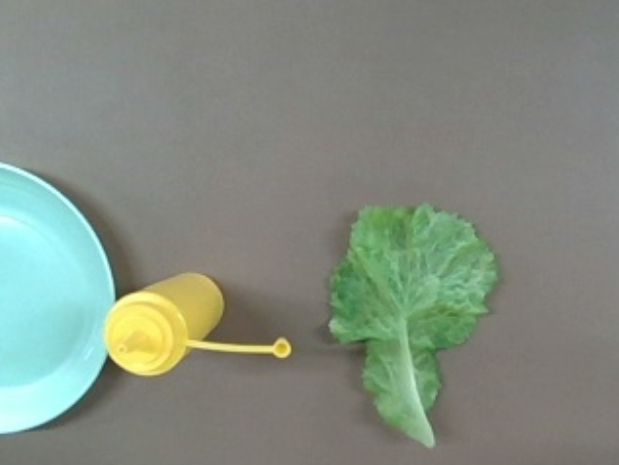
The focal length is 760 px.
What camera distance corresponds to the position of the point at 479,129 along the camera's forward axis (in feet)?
1.79

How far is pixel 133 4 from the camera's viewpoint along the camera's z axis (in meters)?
0.56

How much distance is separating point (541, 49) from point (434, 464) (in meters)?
0.31

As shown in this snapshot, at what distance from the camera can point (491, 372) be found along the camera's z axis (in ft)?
1.81

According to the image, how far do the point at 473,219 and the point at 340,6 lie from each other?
176mm

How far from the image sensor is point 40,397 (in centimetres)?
56.2

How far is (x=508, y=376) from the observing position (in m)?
0.55

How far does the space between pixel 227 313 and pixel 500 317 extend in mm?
203

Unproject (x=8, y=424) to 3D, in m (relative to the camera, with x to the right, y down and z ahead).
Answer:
(-0.222, 0.143, 0.557)

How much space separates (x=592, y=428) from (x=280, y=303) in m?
0.26

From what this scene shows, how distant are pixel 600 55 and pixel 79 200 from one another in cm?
38.7

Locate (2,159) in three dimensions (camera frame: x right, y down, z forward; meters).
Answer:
(-0.222, -0.051, 0.571)

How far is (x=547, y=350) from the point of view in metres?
0.55

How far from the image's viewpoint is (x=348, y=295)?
1.814 ft

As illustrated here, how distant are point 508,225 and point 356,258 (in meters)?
0.11

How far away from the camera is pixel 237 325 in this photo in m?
0.56

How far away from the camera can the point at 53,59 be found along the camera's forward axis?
566 millimetres

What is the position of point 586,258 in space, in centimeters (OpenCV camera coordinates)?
(20.3, 1.9, 54.4)
